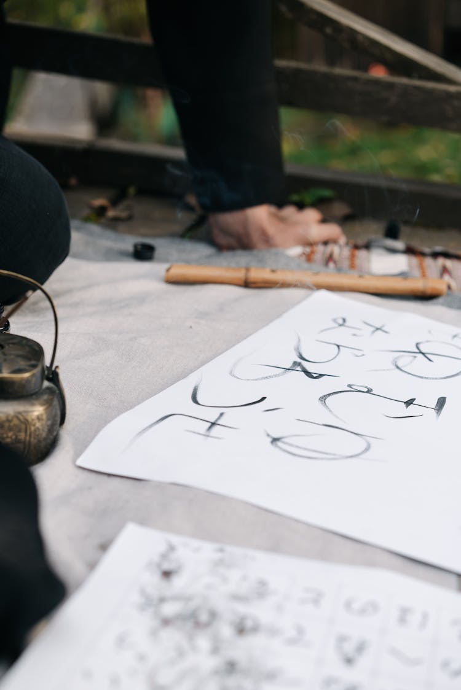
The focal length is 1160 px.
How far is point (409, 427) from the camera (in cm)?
127.0
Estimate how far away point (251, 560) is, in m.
1.100
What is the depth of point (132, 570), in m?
1.088
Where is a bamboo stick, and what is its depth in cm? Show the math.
Pixel: (305, 280)
Edge pixels: (166, 272), (446, 288)
Span in the image = √((446 − 166)² + (288 − 272)²) = 280 px
True span ≈ 39.0 cm
Distance from the camera = focal length × true span / span in the image = 1160 × 39.0 / 280 = 161.6 cm
